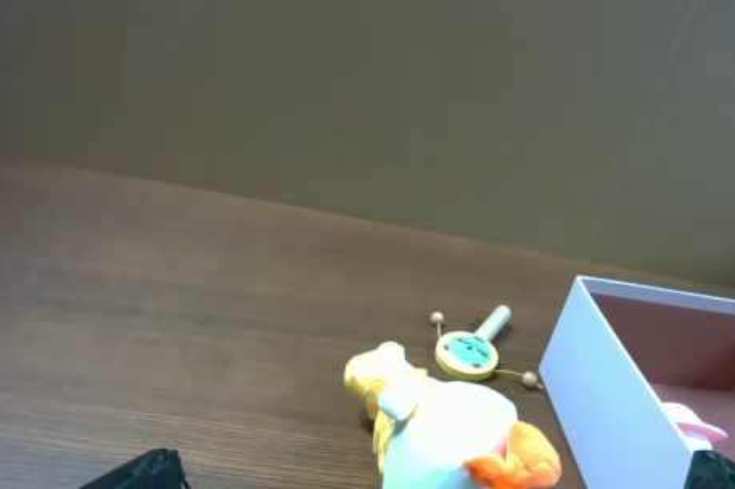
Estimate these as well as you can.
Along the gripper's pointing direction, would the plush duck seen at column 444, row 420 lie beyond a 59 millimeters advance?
Yes
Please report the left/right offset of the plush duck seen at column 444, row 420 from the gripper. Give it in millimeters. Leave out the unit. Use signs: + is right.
4
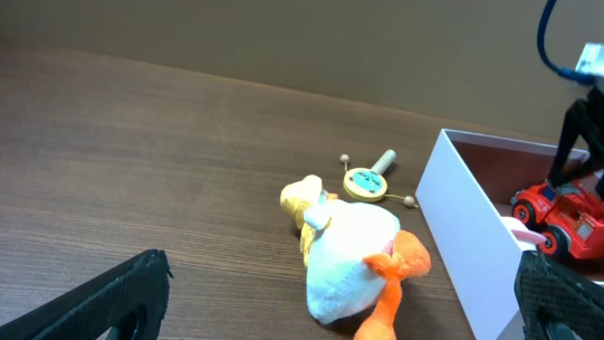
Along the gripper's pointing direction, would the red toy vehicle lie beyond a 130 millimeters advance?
Yes
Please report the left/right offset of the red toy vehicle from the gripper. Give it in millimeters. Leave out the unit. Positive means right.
227
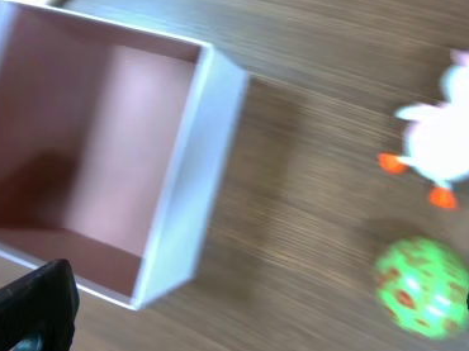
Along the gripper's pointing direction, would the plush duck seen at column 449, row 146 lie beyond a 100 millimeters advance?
Yes
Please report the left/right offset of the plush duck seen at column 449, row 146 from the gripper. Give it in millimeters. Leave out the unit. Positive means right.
116
